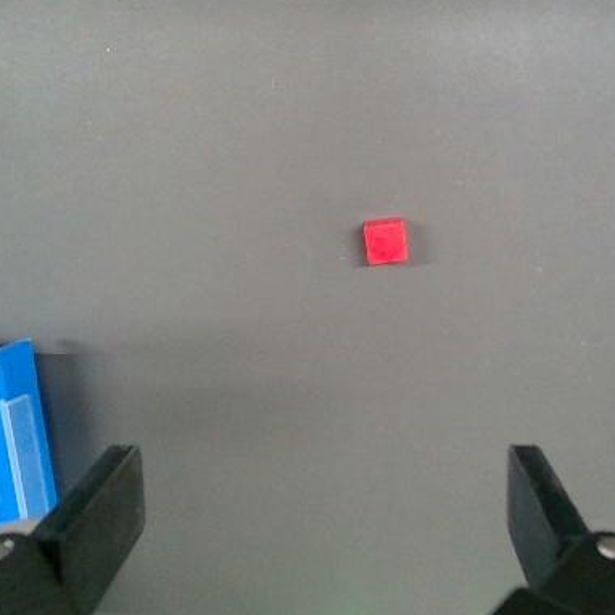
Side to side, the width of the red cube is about 4 cm.
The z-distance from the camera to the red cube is 57 cm.
